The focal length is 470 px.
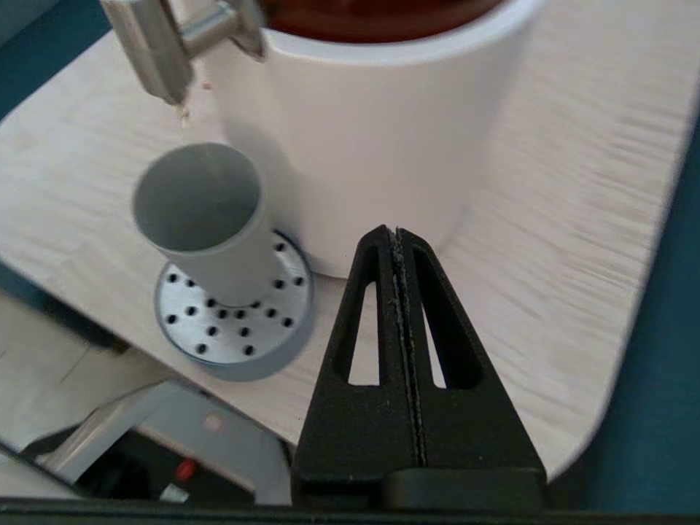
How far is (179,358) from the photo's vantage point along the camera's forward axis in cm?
37.8

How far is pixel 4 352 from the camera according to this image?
118.6 cm

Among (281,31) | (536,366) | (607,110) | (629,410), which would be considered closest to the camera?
(281,31)

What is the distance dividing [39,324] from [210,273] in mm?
1196

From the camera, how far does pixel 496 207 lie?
1.467 feet

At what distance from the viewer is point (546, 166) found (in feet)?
1.543

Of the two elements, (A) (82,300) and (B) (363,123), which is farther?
(A) (82,300)

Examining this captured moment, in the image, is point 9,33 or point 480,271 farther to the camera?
point 9,33

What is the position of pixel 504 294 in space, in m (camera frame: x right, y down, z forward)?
(0.134, 0.028, 0.406)

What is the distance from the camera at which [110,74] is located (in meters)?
0.534

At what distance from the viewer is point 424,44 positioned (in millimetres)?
207

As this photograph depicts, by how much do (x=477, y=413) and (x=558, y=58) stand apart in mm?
577

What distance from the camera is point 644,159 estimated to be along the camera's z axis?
0.474 metres

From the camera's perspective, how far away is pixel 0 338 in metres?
1.205

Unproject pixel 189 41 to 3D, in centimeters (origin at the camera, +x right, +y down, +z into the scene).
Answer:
(-7.2, -9.9, 20.8)

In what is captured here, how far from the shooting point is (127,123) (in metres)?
0.496

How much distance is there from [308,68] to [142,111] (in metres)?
0.364

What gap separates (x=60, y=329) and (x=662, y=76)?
1.350 m

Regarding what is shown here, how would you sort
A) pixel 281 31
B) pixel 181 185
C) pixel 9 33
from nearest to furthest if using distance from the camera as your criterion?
pixel 281 31
pixel 181 185
pixel 9 33

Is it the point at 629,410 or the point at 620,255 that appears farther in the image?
the point at 629,410

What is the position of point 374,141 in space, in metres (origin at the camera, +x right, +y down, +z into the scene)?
(0.013, -0.065, 0.251)

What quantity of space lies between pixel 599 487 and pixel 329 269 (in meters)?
0.500

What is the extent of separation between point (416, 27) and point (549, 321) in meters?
0.278
